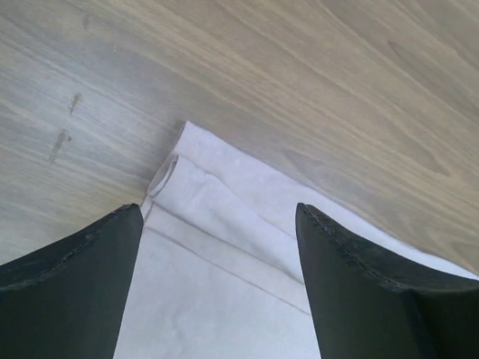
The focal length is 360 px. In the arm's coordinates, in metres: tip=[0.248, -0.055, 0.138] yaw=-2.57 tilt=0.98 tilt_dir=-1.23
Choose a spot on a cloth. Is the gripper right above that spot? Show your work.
Cloth: at (218, 313)
Where the gripper would land: (171, 203)
Offset right in the picture: about 0.039 m
Offset up in the picture: about -0.088 m
Picture right, in the arm's axes = (cos(yaw), sin(yaw)) = (cos(-2.57), sin(-2.57)) = (-0.841, -0.541)
Picture up, in the arm's axes = (-sin(yaw), cos(yaw)) = (0.541, -0.841)
Move = offset right * picture right + offset up * picture up = 0.039 * (-0.841, -0.541) + (-0.088) * (0.541, -0.841) = (-0.080, 0.053) m
New position = tip + move = (0.248, -0.055) + (-0.080, 0.053) = (0.168, -0.002) m
Length of the move = sqrt((-0.080)^2 + 0.053^2) = 0.096 m
Lined up (within 0.02 m)? 0.096 >= 0.02, so no
